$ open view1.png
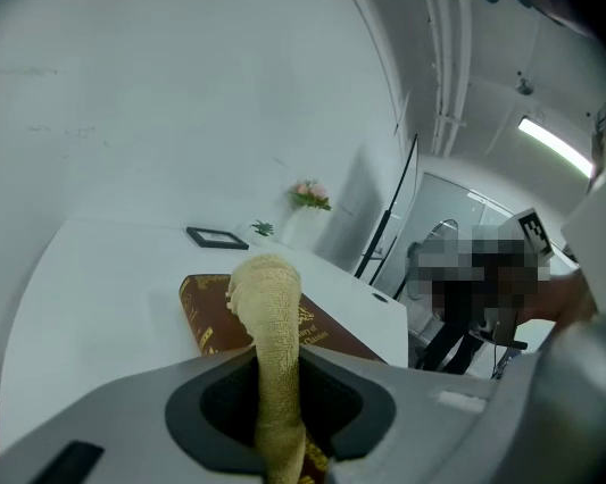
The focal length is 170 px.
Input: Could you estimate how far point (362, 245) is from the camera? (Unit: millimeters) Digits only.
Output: 2199
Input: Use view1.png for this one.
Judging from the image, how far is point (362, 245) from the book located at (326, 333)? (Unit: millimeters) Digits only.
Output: 2143
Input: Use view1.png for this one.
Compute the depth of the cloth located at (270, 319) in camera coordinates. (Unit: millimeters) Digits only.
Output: 90
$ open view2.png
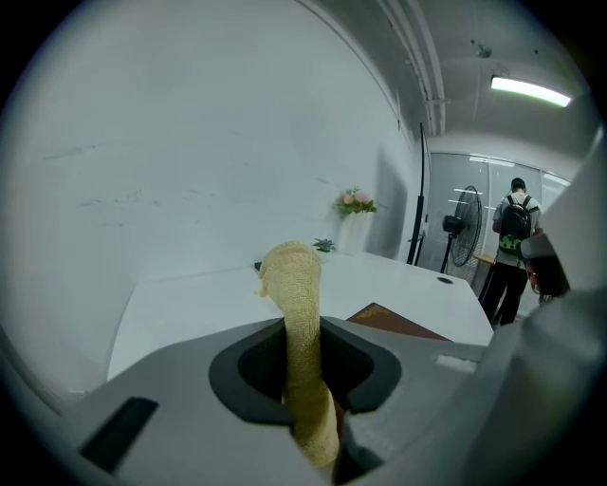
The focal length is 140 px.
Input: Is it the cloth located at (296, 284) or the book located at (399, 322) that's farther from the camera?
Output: book
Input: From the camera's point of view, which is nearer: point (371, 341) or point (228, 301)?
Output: point (371, 341)
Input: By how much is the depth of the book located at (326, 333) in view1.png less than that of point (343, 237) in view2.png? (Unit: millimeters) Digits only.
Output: 525
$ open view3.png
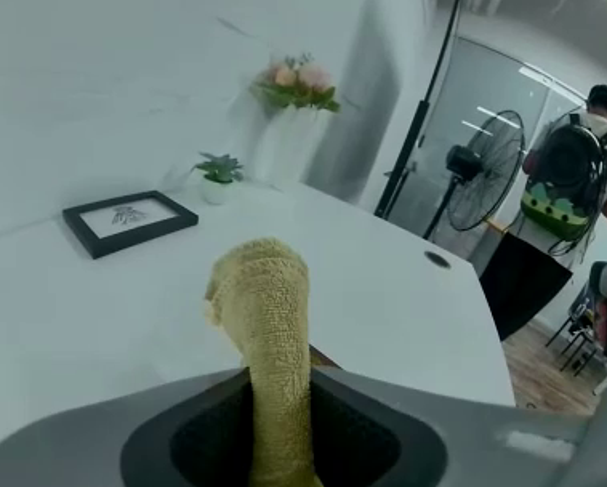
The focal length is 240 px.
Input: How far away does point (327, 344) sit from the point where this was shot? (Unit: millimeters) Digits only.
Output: 227
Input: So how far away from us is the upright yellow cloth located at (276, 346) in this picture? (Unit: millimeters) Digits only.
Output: 92
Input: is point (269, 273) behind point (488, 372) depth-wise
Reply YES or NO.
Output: NO
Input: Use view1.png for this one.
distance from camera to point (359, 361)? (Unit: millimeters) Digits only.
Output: 75
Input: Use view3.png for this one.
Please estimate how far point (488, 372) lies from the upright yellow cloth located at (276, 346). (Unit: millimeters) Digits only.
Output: 318
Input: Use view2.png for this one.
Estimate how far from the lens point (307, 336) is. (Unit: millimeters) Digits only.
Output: 84
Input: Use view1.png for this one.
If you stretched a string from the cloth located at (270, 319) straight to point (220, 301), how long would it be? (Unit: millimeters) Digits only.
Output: 96
